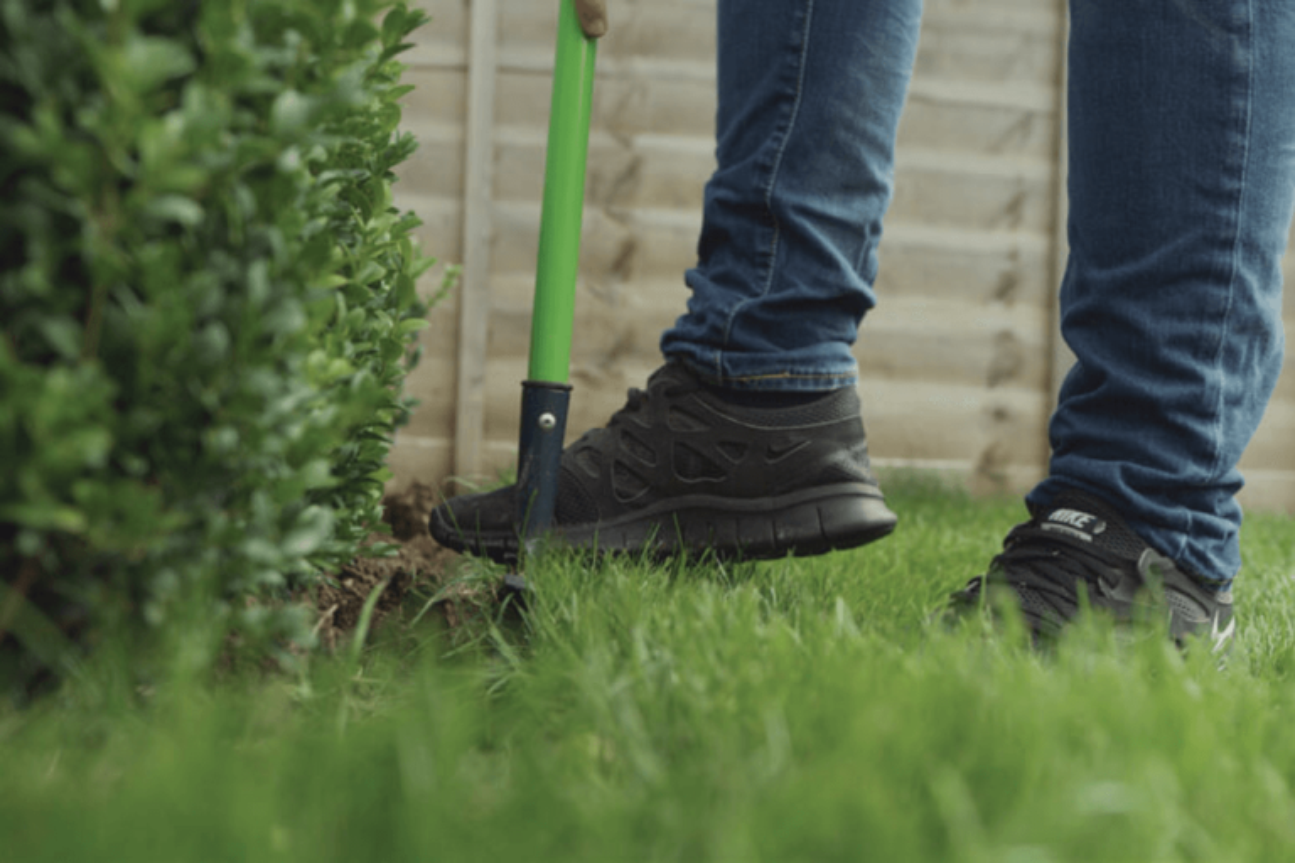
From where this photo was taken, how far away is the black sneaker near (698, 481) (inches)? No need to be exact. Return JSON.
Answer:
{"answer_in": 31}
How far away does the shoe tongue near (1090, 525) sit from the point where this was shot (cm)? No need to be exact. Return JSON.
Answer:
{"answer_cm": 70}
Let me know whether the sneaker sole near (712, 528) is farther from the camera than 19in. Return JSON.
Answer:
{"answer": true}
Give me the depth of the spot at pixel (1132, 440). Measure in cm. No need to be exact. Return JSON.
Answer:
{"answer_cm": 69}
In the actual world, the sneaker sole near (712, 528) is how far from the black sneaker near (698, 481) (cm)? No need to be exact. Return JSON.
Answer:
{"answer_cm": 3}
